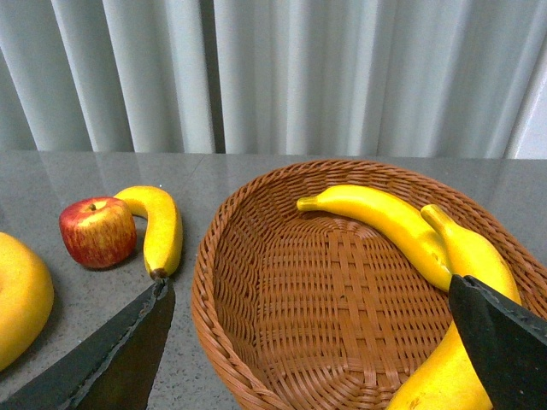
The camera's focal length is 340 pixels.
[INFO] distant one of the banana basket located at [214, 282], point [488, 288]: The banana basket located at [214, 282].
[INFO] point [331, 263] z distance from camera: 33.9 centimetres.
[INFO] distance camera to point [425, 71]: 56.9 centimetres.
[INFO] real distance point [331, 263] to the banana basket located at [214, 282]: 13.4 centimetres.
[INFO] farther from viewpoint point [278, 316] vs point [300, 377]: Point [278, 316].
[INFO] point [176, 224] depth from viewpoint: 36.7 centimetres.
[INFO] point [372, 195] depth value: 38.4 centimetres.
